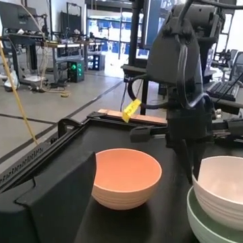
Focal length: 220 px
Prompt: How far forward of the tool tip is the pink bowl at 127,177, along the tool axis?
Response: Approximately 30.8cm

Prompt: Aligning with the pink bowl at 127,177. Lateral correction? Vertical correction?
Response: 7.0cm to the left; 21.4cm down

